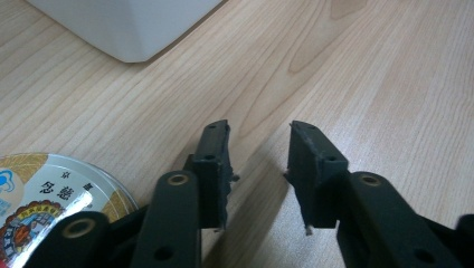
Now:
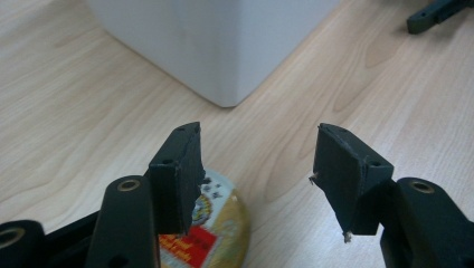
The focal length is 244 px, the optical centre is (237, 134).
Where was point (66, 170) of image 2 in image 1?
out of view
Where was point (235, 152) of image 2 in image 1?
[143, 129]
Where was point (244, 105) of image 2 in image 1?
[162, 62]
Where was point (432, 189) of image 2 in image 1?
on the gripper
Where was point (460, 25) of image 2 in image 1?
out of view
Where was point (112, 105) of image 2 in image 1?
out of view
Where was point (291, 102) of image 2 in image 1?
[231, 59]
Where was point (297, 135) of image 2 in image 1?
[238, 105]
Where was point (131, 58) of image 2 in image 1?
out of view
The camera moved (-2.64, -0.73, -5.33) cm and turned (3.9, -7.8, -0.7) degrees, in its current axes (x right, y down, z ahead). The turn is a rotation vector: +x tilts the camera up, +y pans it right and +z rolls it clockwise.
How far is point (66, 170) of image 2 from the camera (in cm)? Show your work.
In image 1: out of view, so can't triangulate
Depth by eye ≈ 16.2 cm
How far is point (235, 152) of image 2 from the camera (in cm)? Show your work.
In image 1: (143, 129)
Lens distortion: small
Without the rotation = (143, 129) rotated by (-3.9, 7.8, 0.7) degrees = (179, 145)
Shift in x = 179 - 235 = -56 px
Pixels from centre = 179 - 237 = -58 px
Depth = (focal length × move right - pixels from centre × move ahead) / shift = (244 × (-2.64) - (-58) × (-5.33)) / (-56) = (-644.16 - 309.14) / (-56) = -953.3 / (-56) = 17.0 cm
